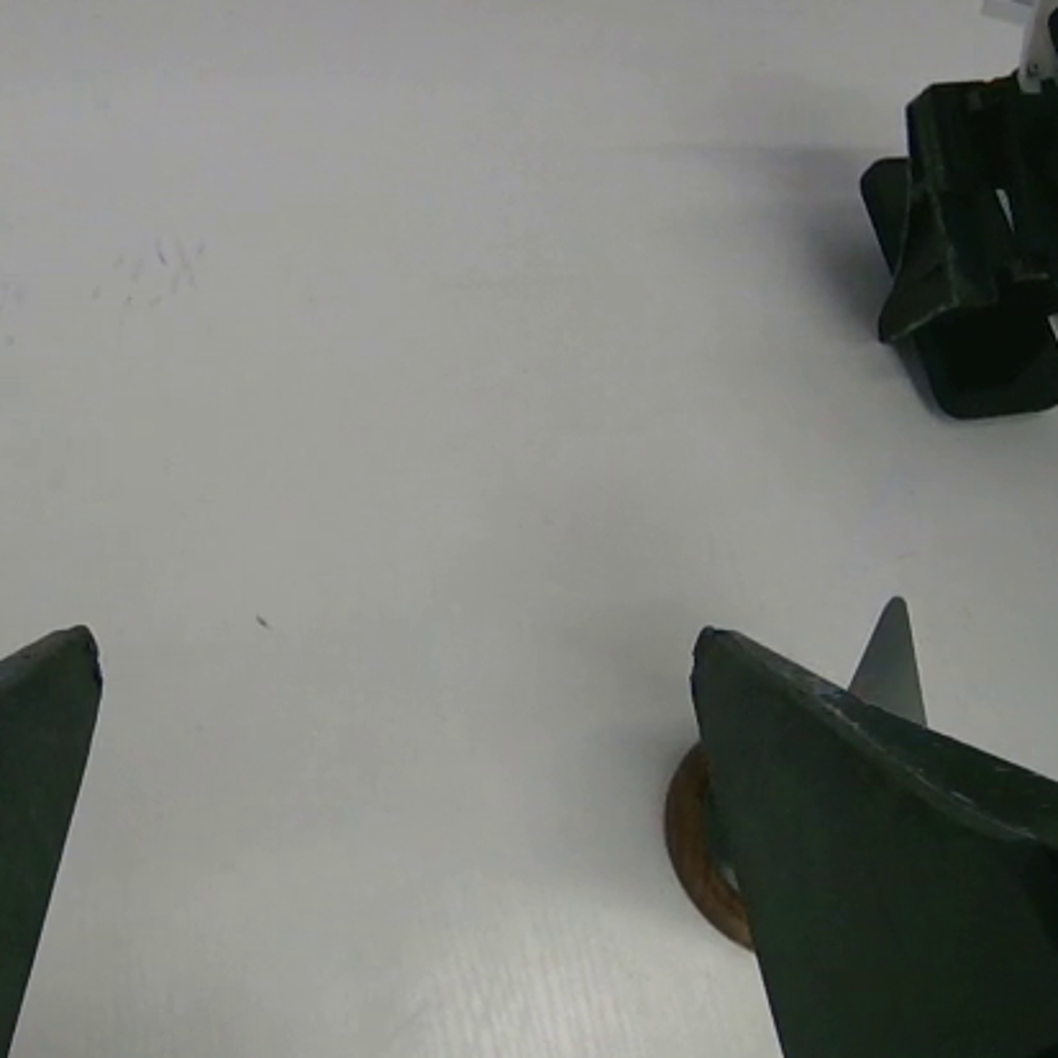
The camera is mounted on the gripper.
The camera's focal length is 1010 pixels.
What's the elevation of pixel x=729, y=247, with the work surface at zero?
Pixel x=729, y=247 is 0.0 cm above the work surface.
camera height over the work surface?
The lens's height over the work surface is 39.1 cm.
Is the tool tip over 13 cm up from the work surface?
Yes
